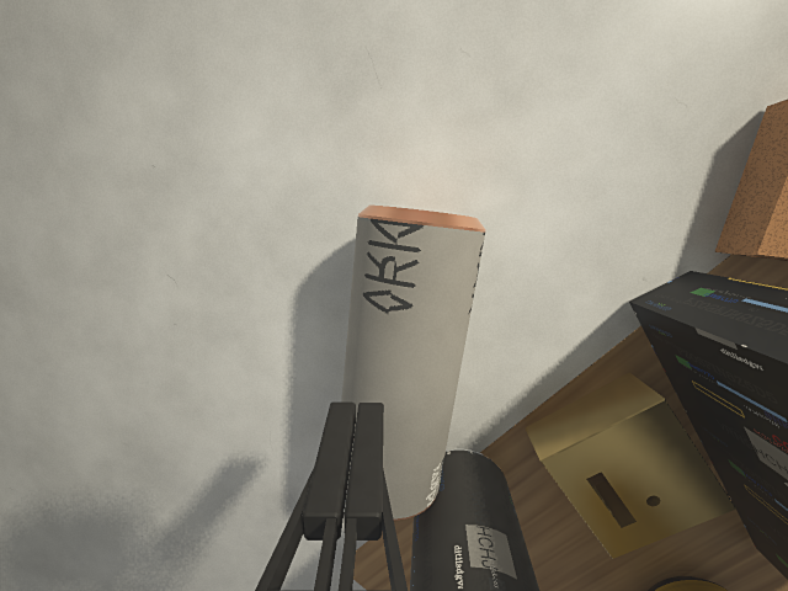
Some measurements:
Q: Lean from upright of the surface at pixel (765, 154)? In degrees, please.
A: approx. 0 deg
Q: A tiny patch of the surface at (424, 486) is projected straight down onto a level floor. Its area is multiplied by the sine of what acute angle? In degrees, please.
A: approx. 49 deg
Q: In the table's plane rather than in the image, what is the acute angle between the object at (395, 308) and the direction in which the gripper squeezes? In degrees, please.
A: approx. 85 deg
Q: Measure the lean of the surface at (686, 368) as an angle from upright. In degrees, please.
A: approx. 0 deg
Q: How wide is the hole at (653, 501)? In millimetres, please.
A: approx. 6 millimeters
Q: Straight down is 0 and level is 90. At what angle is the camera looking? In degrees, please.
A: approx. 14 deg
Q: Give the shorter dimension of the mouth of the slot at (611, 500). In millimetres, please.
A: approx. 8 millimeters
